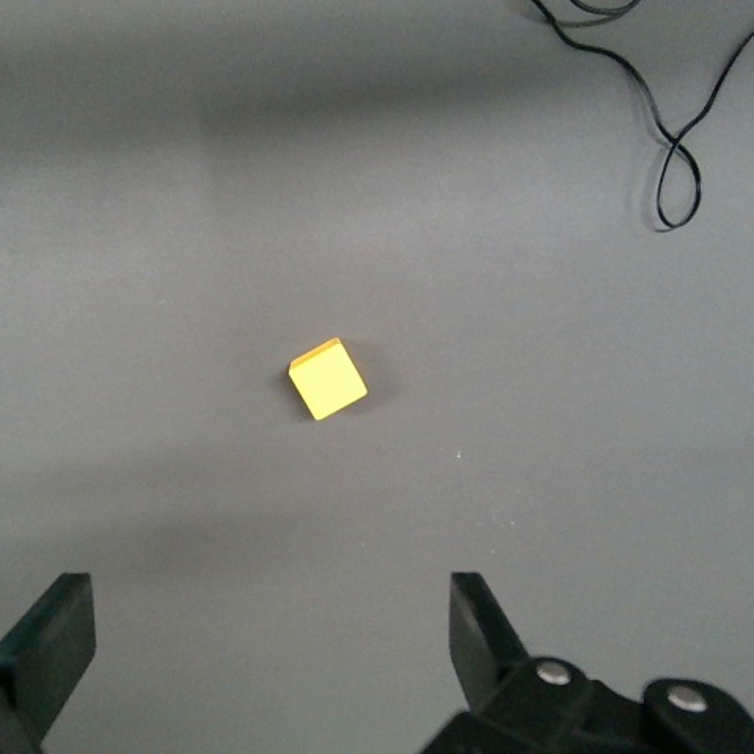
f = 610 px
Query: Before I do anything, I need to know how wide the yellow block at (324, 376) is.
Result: 50 mm
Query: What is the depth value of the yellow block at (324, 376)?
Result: 511 mm
